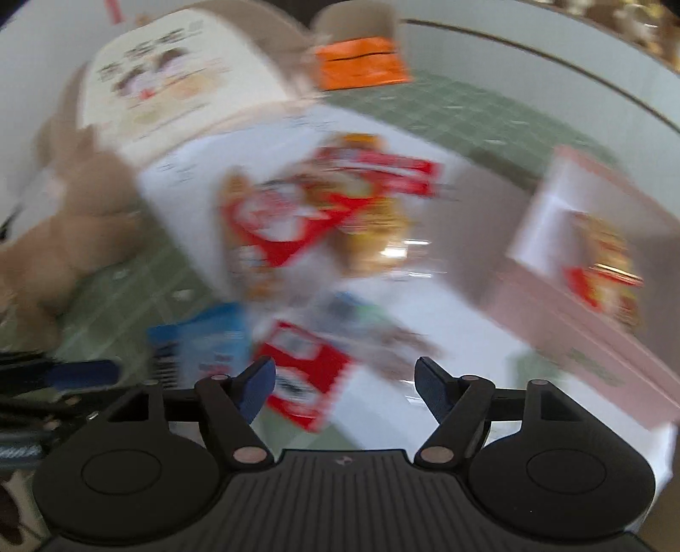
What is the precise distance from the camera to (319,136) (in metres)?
0.382

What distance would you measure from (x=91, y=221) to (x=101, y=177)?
0.047 metres

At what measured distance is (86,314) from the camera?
0.869 ft

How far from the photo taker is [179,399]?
0.079m

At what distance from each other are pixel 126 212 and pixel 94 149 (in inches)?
3.32

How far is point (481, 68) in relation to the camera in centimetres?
90.8

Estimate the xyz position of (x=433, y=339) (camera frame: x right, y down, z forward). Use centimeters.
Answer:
(6.6, 3.8, 22.1)

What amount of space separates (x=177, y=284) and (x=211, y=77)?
332 millimetres

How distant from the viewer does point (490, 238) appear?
0.875 ft

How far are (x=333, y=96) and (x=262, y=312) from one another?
1.300ft

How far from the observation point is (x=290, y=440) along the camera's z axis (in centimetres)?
19.2

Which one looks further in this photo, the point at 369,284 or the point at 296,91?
the point at 296,91

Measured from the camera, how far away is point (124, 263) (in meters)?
0.298

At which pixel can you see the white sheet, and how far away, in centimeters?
(429, 323), 22.9 centimeters

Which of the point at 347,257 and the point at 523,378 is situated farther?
the point at 347,257

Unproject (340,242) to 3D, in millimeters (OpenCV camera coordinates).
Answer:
(-2, -36, 254)

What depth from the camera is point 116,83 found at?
315 millimetres

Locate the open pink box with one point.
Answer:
(595, 306)
